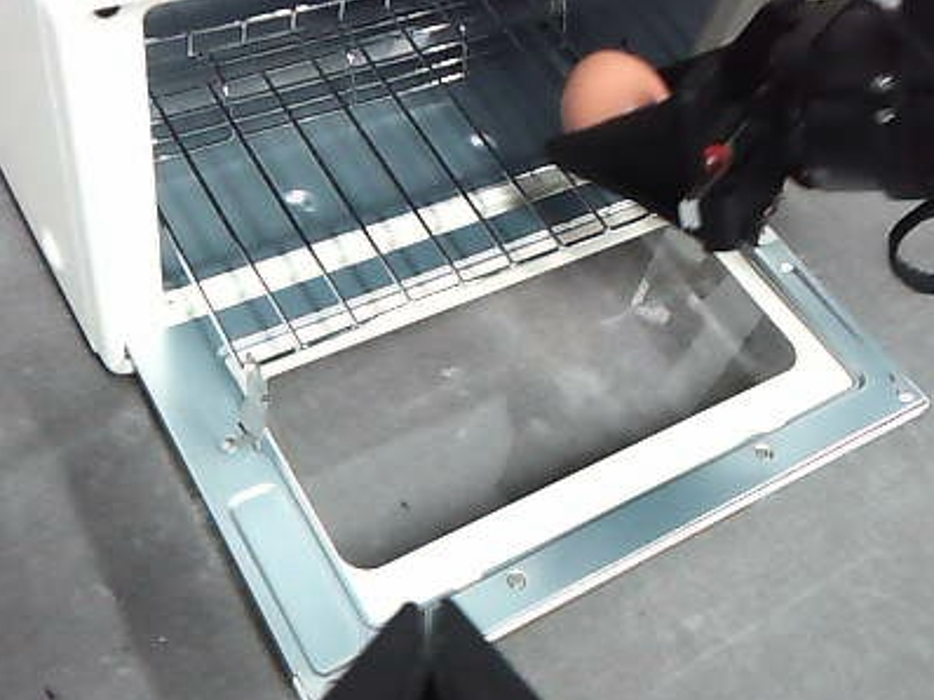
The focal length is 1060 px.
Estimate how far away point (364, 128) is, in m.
0.528
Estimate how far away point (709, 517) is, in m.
0.404
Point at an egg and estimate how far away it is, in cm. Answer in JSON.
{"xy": [613, 83], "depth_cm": 43.8}
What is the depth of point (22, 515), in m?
0.409
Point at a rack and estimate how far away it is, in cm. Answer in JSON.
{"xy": [348, 146], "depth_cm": 52.1}
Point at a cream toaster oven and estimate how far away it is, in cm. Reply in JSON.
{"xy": [259, 52], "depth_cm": 53.2}
